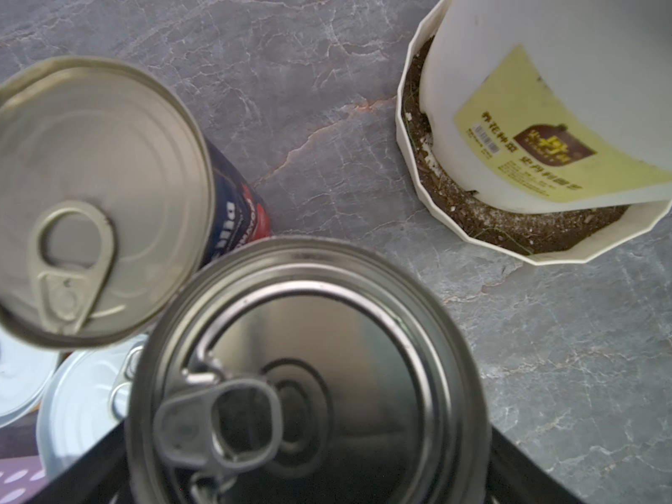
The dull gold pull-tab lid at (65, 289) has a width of 22 millimeters.
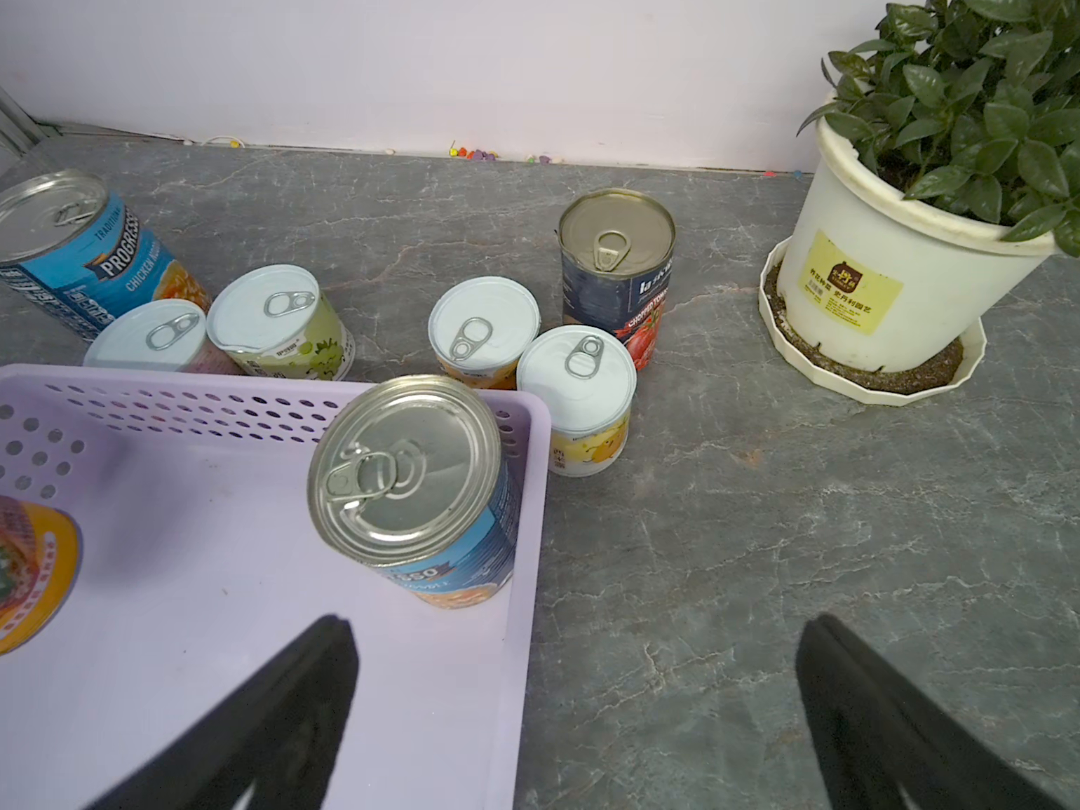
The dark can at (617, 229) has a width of 68 millimeters.
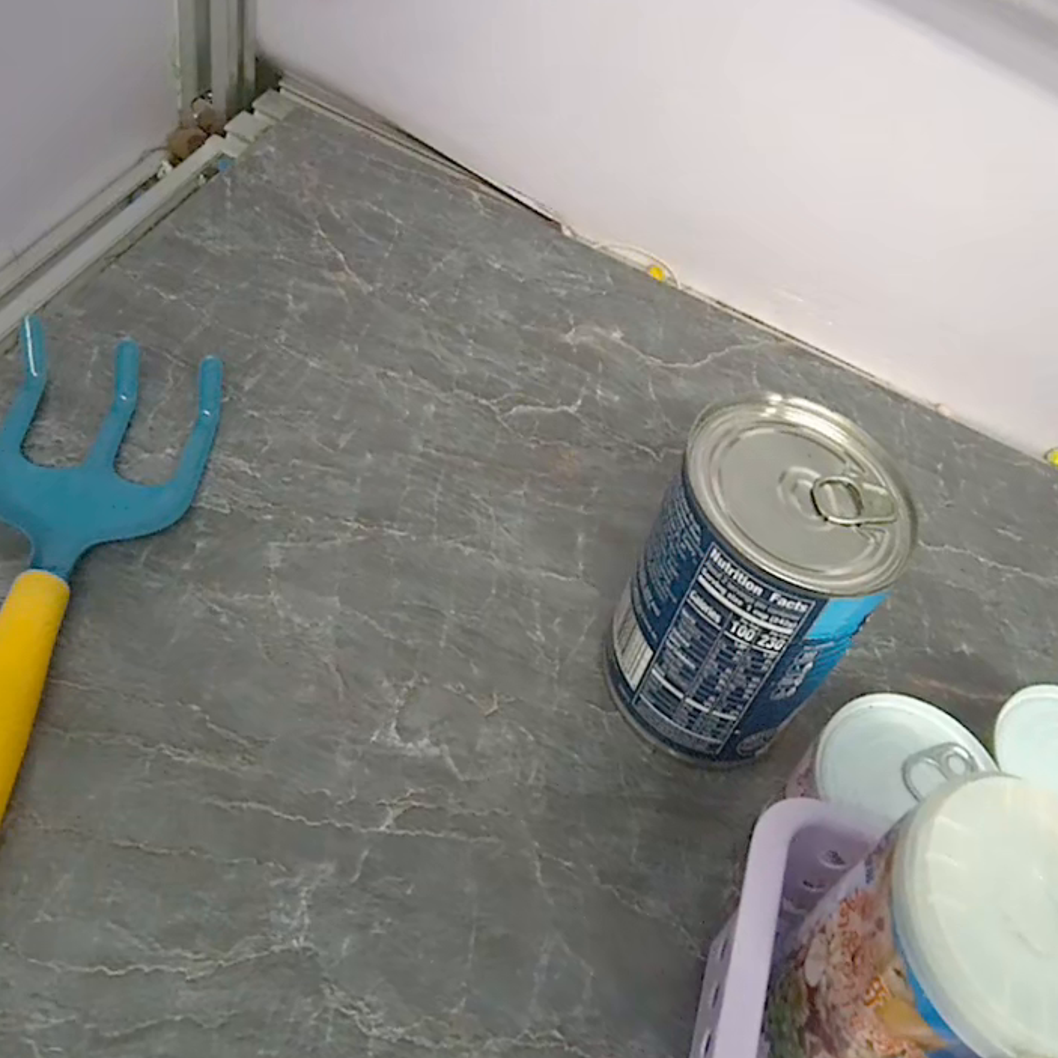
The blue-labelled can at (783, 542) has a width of 75 millimeters.
